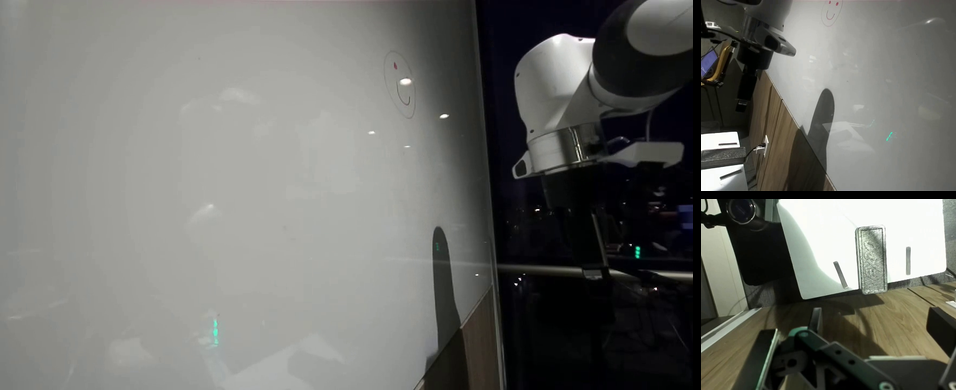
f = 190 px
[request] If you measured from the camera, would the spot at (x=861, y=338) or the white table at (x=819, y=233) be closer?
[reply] The white table at (x=819, y=233).
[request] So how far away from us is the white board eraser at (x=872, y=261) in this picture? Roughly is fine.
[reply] 14 inches.
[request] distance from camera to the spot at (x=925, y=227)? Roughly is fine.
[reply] 14 inches.
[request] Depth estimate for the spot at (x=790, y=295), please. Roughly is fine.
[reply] 49 inches.
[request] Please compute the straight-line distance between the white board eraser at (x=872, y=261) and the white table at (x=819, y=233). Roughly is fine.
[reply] 5 inches.
